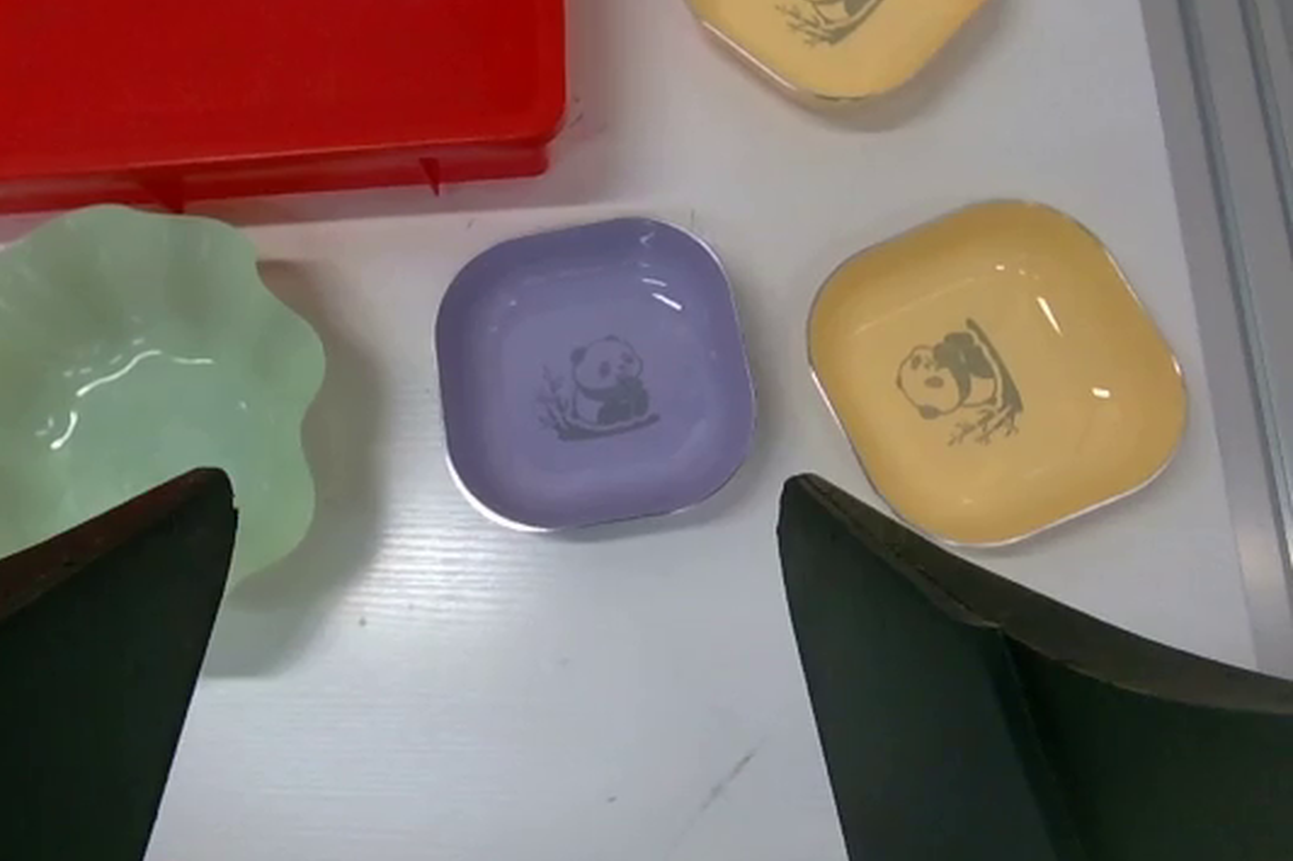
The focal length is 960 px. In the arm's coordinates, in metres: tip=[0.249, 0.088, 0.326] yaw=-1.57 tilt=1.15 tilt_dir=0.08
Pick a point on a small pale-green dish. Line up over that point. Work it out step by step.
Small pale-green dish: pixel (110, 355)
Where the gripper would land: (637, 592)
Offset right in the picture ~ -0.279 m
Offset up in the picture ~ 0.122 m
Picture right, in the arm's axes = (cos(yaw), sin(yaw)) = (cos(-1.57), sin(-1.57)) = (0.001, -1.000)
Picture up, in the arm's axes = (-sin(yaw), cos(yaw)) = (1.000, 0.001)
Move = offset right * picture right + offset up * picture up = -0.279 * (0.001, -1.000) + 0.122 * (1.000, 0.001) = (0.122, 0.279) m
Goal = tip + move = (0.249, 0.088) + (0.122, 0.279) = (0.371, 0.367) m
Distance to move = sqrt(0.122**2 + 0.279**2) = 0.305 m
Already lined up (within 0.02 m)? 0.305 >= 0.02, so no
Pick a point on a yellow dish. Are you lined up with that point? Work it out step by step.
Yellow dish: pixel (993, 367)
Where the gripper would land: (637, 592)
Offset right in the picture ~ 0.170 m
Offset up in the picture ~ 0.104 m
Picture right, in the arm's axes = (cos(yaw), sin(yaw)) = (cos(-1.57), sin(-1.57)) = (0.001, -1.000)
Picture up, in the arm's axes = (-sin(yaw), cos(yaw)) = (1.000, 0.001)
Move = offset right * picture right + offset up * picture up = 0.170 * (0.001, -1.000) + 0.104 * (1.000, 0.001) = (0.104, -0.170) m
Goal = tip + move = (0.249, 0.088) + (0.104, -0.170) = (0.353, -0.082) m
Distance to move = sqrt(0.104**2 + (-0.170)**2) = 0.199 m
Lined up (within 0.02 m)? 0.199 >= 0.02, so no
